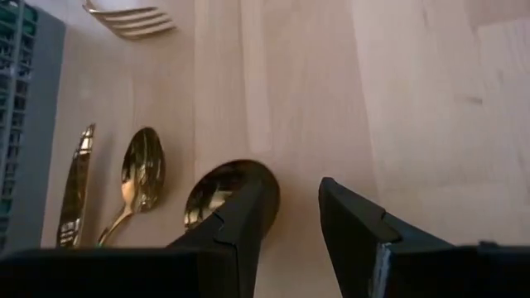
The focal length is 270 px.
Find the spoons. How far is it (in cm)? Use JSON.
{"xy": [142, 177], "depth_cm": 14.7}
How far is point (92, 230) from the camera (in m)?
0.175
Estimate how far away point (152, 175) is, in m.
0.146
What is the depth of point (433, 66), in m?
0.124
